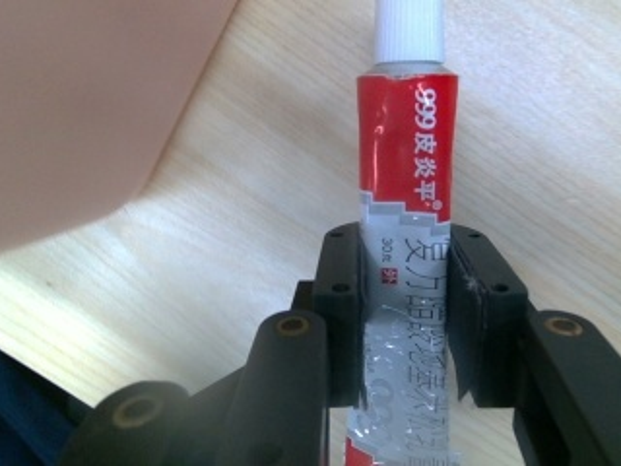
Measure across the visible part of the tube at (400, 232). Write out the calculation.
Actual size ≈ 1.9 cm
Endpoints: (361, 232), (448, 233)
Size in pixels = √((448 - 361)² + (233 - 232)²) = 87 px
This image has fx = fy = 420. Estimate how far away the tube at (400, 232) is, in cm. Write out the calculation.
Distance from the camera = focal length · actual size / size in pixels = 420 · 1.9 / 87 = 9.2 cm
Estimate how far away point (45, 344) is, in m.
0.154
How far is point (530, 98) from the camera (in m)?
0.113
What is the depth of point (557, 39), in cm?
10.9
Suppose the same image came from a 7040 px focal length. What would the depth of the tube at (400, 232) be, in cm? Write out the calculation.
Distance from the camera = focal length · actual size / size in pixels = 7040 · 1.9 / 87 = 153.7 cm
